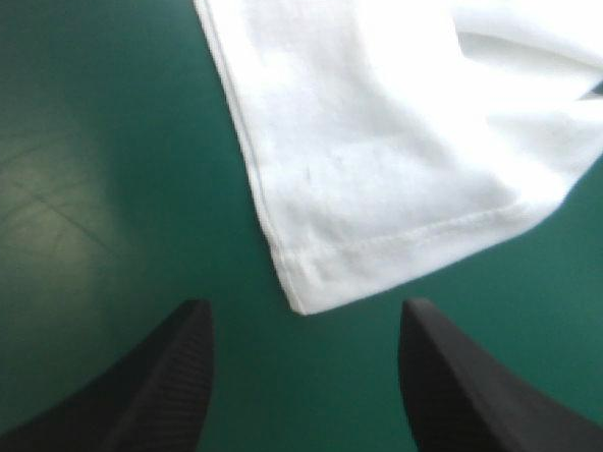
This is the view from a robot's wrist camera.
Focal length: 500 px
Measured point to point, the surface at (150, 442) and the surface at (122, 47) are 99 mm apart.
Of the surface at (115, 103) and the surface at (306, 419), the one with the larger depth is the surface at (306, 419).
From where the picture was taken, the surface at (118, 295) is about 155 mm away.
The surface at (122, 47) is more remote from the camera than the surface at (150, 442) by 54 mm.
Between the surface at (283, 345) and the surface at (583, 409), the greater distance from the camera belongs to the surface at (583, 409).
